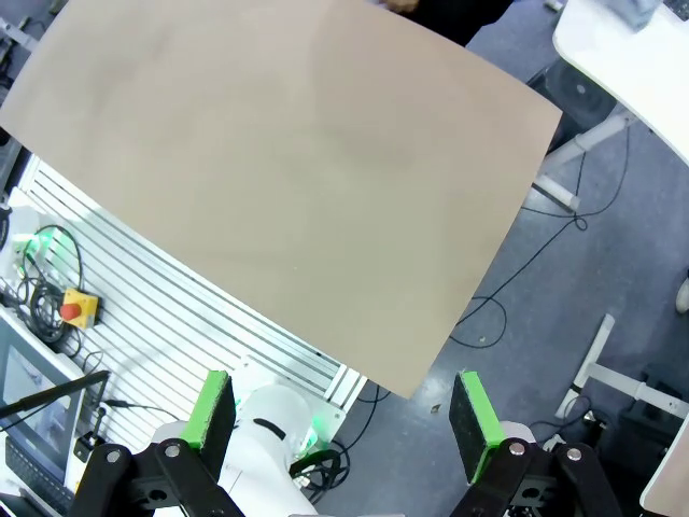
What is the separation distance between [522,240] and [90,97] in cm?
155.9

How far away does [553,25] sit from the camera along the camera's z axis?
4.881 ft

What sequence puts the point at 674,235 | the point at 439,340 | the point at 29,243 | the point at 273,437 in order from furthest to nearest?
the point at 674,235 → the point at 29,243 → the point at 439,340 → the point at 273,437

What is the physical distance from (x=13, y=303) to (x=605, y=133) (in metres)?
1.70

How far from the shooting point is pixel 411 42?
24.69 inches

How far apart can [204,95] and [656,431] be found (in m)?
2.13

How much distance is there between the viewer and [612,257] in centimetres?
148.0

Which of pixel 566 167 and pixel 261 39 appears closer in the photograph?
pixel 261 39

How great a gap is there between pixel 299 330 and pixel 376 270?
157mm

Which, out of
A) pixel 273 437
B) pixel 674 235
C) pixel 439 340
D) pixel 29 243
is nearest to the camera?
pixel 273 437

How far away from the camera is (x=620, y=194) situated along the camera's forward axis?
1476 millimetres

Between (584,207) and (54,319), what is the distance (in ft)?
6.45

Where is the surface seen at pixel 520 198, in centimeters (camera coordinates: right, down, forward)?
(29.9, -11.7, 61.8)

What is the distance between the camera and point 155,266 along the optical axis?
2.542 feet

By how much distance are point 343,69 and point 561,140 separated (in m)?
1.01

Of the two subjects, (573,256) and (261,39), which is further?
(573,256)

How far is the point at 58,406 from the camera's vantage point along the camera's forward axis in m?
0.72

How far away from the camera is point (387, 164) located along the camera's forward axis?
62.5 cm

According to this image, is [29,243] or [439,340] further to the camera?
[29,243]

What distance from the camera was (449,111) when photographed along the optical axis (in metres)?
0.62

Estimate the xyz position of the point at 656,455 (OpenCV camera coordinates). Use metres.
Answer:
(1.648, 1.000, 1.409)

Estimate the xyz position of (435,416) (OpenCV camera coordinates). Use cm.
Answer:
(37.1, 61.9, 151.2)

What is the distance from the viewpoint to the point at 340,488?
151.4cm
